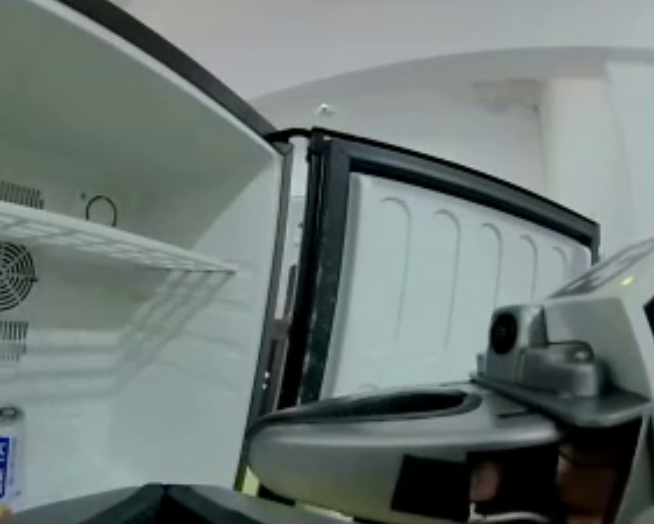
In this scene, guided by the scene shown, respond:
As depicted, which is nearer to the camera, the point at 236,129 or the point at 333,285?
the point at 236,129

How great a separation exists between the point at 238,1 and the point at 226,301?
92.64 inches

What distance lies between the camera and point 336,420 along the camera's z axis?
0.123 meters

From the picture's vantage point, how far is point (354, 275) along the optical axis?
0.338 metres

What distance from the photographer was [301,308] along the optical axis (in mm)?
320

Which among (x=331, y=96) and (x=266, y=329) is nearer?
(x=266, y=329)

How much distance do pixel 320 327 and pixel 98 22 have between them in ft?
0.927

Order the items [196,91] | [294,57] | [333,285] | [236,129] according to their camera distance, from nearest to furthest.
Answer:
[196,91] → [236,129] → [333,285] → [294,57]

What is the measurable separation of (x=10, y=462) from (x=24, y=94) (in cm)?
29.6

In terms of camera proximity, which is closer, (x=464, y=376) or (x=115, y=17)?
(x=115, y=17)

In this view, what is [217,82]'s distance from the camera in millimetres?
262

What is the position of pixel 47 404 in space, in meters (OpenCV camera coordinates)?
(-0.302, 0.162, 0.286)

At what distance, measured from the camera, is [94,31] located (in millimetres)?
158

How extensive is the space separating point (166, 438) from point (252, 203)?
0.893 feet

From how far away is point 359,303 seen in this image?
13.33 inches

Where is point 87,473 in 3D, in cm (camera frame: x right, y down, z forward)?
(-27.6, 27.0, 31.5)

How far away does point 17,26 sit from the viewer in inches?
5.16

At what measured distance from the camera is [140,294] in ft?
1.252

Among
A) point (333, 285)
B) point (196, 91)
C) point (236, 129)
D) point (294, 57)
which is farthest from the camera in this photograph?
point (294, 57)

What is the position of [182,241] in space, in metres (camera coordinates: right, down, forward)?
(-0.156, -0.027, 0.370)

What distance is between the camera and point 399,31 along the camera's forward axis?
5.202 feet

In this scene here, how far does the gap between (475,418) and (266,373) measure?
240 millimetres

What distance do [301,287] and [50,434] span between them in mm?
336
